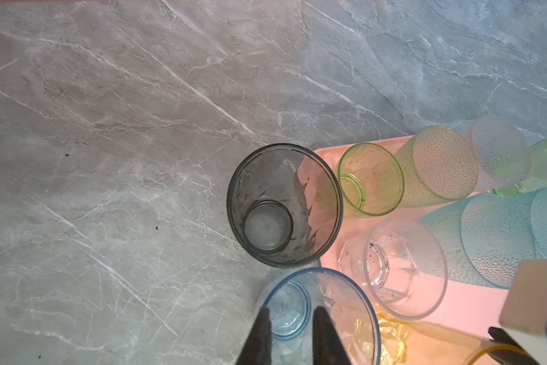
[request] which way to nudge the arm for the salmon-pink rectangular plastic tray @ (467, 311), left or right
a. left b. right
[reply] b.
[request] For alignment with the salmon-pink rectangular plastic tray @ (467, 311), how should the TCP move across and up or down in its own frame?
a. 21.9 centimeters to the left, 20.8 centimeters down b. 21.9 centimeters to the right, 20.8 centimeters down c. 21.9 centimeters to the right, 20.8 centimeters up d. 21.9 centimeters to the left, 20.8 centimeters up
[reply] b.
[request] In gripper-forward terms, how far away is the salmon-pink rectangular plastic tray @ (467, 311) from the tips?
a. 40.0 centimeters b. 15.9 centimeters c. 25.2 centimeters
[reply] b.
